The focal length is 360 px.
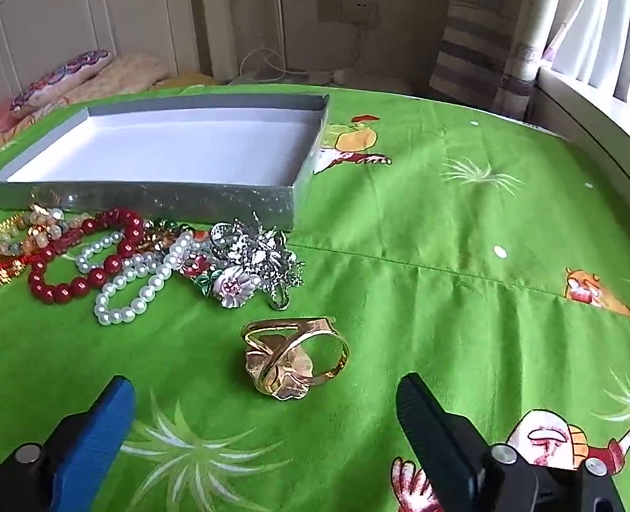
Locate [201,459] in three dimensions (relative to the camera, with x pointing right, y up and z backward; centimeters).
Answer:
(-4.2, -7.8, -11.7)

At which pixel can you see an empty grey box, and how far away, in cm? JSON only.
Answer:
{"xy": [170, 192], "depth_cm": 20.6}

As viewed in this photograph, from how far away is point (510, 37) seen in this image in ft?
1.810

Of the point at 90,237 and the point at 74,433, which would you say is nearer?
the point at 74,433

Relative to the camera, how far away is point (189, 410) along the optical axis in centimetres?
13.2

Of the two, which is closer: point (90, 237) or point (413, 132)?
point (90, 237)

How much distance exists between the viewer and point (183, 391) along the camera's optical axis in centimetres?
13.8

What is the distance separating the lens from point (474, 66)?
0.628 meters

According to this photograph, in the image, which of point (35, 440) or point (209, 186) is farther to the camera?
point (209, 186)

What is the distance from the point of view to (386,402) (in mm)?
137

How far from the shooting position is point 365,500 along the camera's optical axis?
10.8cm

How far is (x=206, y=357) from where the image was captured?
15.1 cm

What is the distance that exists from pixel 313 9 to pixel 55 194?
0.974 m

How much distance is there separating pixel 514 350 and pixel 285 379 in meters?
0.113

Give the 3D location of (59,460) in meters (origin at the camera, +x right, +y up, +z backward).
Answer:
(-0.056, -0.045, -0.055)

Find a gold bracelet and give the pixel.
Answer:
(295,352)

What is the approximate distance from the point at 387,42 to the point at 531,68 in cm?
61.2

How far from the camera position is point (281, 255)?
0.189 meters

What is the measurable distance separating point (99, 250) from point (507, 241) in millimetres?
265
